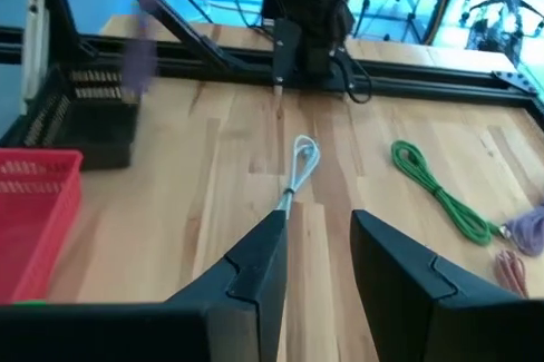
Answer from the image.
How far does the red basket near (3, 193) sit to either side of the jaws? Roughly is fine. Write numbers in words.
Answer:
Three hundred four millimetres left
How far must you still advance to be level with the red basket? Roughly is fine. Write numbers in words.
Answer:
Two hundred thirty-six millimetres
